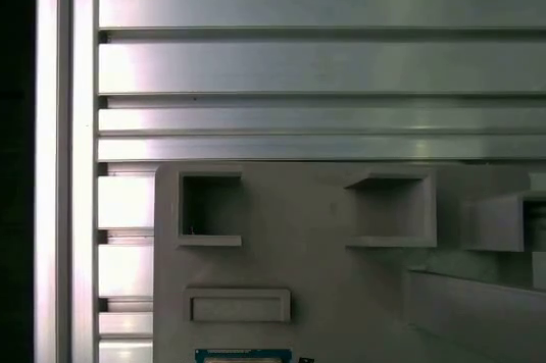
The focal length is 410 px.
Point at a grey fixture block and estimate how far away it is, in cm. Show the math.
Pixel: (205, 305)
Edge pixels: (185, 305), (290, 305)
Apparent size = 290 - 185 = 105 px
Physical size ≈ 5.7 cm
Depth = focal length * physical size / apparent size = 410 * 5.7 / 105 = 22.3 cm
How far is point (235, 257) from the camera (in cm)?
23.1
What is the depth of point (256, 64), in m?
0.241
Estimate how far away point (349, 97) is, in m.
0.241
